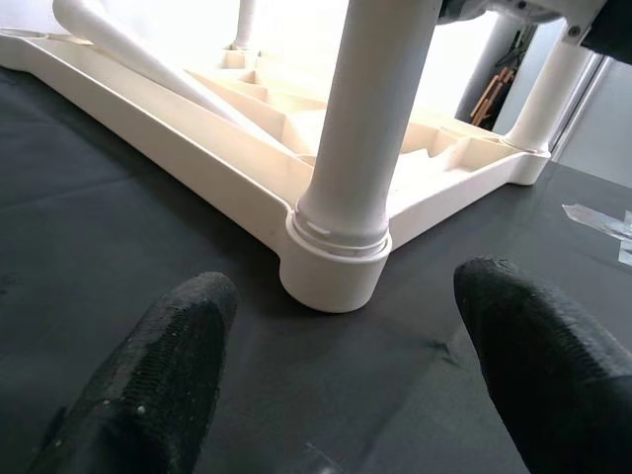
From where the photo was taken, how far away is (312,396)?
0.17m

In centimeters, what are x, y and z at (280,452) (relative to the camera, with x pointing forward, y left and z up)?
(14.6, 1.4, -7.8)

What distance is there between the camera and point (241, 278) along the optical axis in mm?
223

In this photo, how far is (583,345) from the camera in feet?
0.20

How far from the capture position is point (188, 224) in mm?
255

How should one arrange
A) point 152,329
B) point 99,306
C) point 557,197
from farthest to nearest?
point 557,197 → point 99,306 → point 152,329

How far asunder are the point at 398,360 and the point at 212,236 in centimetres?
13.3

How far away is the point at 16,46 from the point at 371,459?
0.48 m

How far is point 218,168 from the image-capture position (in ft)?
0.82

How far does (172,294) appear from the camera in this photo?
0.08 meters

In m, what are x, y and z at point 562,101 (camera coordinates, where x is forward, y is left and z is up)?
(0.418, -0.255, 0.144)

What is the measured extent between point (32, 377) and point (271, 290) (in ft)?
0.36

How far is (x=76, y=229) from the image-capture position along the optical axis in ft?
0.76

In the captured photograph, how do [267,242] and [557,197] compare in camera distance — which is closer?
[267,242]

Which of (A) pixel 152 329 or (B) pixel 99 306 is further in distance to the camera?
(B) pixel 99 306

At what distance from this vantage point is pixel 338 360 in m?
0.19
